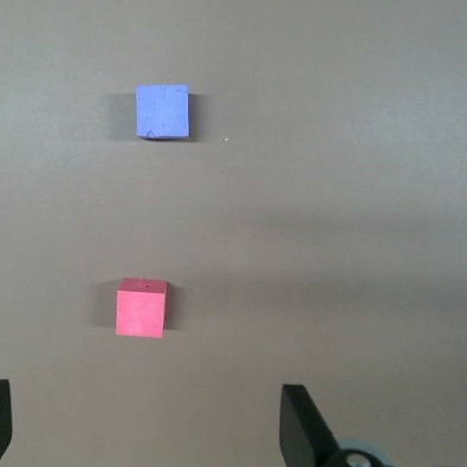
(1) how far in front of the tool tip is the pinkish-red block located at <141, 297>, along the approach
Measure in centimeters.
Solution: approx. 41.0 cm
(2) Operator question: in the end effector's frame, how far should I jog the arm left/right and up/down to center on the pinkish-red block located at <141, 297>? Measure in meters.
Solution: left by 0.033 m; down by 0.050 m
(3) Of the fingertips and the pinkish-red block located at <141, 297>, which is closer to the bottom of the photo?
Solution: the fingertips
